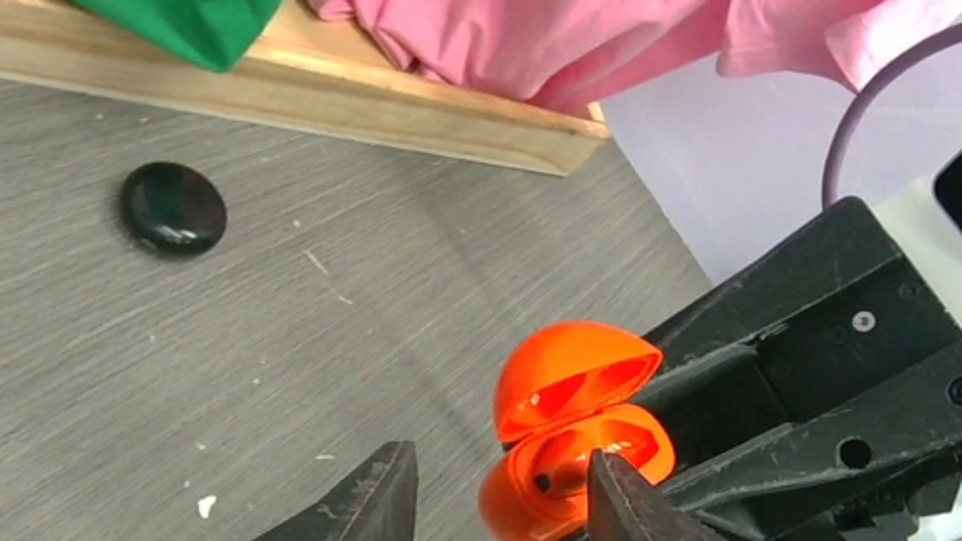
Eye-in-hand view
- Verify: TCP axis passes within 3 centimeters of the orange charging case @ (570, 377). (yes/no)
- Yes.
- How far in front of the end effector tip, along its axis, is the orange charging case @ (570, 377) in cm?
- 1.3 centimeters.
